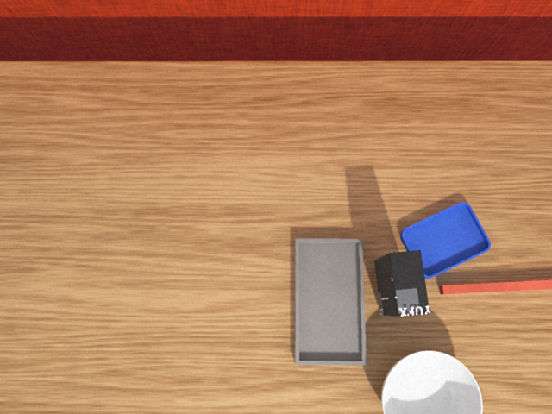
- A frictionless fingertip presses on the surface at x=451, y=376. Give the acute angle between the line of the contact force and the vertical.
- Around 53 degrees.
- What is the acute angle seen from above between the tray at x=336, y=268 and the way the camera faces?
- Around 3 degrees.
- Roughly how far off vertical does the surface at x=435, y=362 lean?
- Around 35 degrees.
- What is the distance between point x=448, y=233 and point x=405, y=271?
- Around 6 inches.
